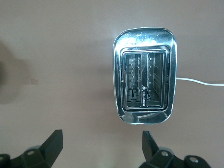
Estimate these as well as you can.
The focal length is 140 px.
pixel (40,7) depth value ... 19.2 inches
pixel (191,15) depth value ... 17.6 inches
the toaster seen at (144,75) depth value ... 13.3 inches
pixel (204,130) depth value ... 21.7 inches
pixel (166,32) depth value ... 12.1 inches
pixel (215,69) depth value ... 19.0 inches
